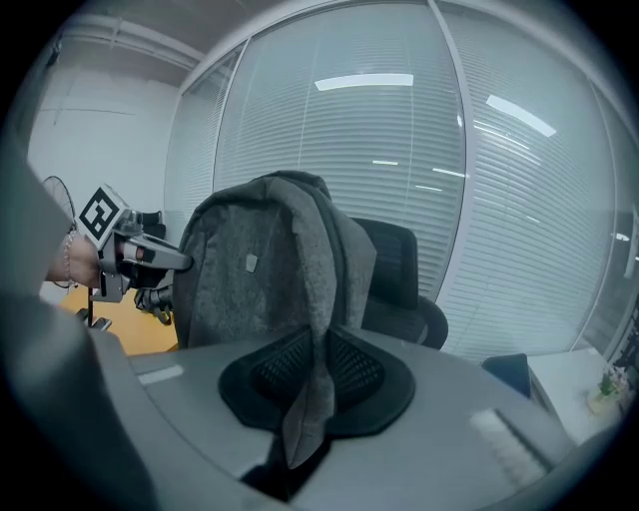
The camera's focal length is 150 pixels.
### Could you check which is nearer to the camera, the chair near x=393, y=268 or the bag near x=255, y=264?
the bag

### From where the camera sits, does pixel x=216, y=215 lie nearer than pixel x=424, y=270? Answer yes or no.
yes

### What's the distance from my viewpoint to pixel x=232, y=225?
about 18.1 cm

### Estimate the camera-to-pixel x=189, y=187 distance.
about 78.9 cm

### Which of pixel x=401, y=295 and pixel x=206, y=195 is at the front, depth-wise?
pixel x=401, y=295

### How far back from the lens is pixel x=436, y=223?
about 36.0 cm

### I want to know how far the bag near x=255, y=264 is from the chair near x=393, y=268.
about 25.4 cm

